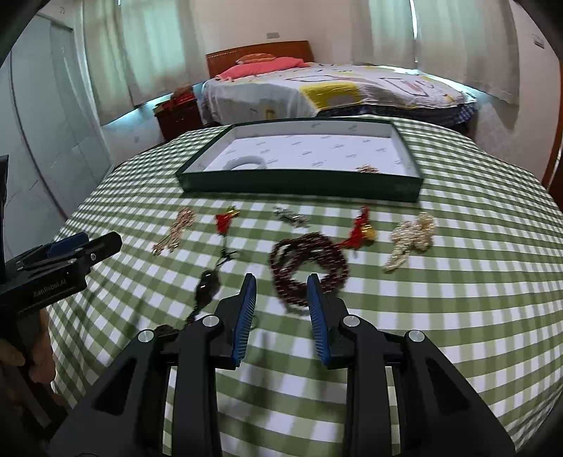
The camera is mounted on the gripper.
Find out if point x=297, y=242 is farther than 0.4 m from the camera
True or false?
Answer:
false
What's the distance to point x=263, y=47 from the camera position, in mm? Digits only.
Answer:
1953
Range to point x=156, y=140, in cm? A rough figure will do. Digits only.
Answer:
212
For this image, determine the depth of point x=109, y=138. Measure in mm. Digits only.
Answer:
1784
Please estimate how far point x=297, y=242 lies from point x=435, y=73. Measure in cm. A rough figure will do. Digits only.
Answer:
182
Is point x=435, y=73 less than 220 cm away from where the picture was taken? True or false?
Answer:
true
